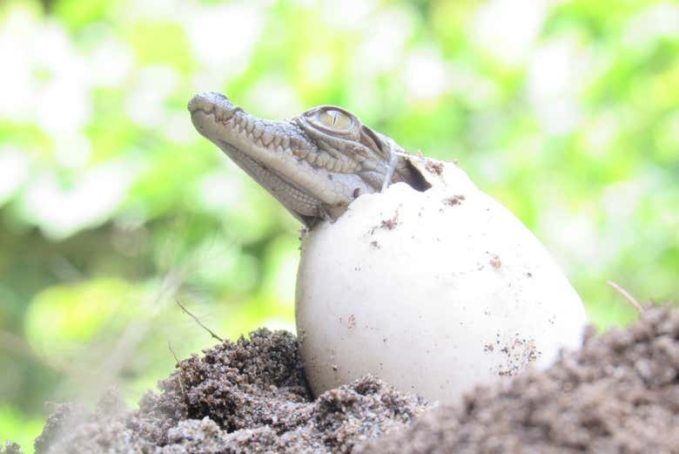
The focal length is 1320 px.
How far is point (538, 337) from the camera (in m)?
0.265
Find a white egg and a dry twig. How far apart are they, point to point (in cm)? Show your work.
White egg: at (429, 291), depth ≈ 26.2 cm
Dry twig: at (180, 371), depth ≈ 26.9 cm
Offset in the image plane ≈ 5.3 cm
Depth offset = 26.9 - 26.2 = 0.7 cm
Straight-line distance = √(offset in the image plane² + depth offset²) = √(5.3² + 0.7²) = 5.3 cm
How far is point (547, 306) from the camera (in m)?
0.268
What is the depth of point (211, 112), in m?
0.274
